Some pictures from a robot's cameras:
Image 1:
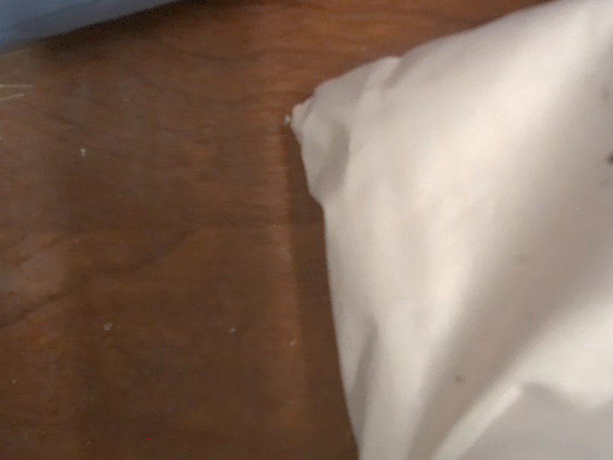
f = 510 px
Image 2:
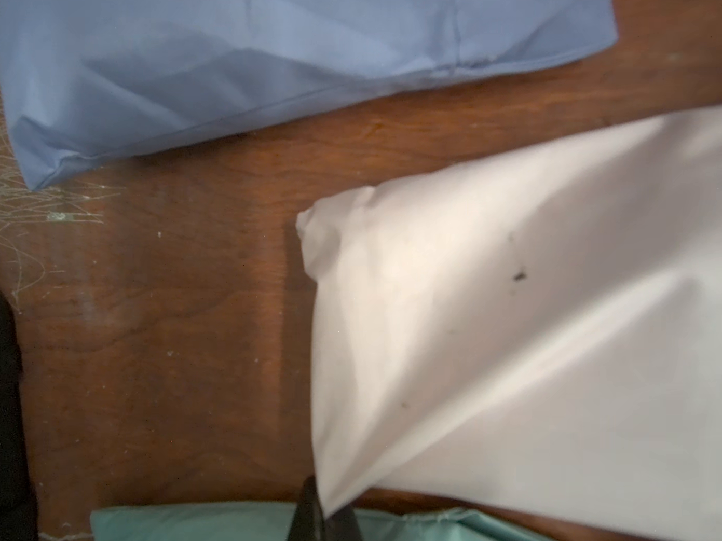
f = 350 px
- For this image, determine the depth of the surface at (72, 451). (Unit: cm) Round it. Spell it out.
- Fifteen centimetres.
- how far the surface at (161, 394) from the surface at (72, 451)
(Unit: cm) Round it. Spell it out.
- Seven centimetres.
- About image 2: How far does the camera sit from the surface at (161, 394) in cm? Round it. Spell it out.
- Thirteen centimetres.
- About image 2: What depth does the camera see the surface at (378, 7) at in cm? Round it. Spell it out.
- Seven centimetres.
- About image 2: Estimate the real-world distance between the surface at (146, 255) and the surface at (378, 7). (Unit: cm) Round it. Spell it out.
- Eleven centimetres.
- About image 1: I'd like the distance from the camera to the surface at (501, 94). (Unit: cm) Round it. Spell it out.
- Eight centimetres.
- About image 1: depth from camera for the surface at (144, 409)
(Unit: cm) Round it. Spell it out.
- Fourteen centimetres.
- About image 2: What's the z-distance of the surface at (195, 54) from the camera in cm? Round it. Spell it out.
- Eight centimetres.
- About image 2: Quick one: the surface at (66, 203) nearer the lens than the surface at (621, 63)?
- No.
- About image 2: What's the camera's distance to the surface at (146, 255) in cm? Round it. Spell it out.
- Thirteen centimetres.
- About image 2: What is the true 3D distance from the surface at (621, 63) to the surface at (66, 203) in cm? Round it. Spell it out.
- Nineteen centimetres.
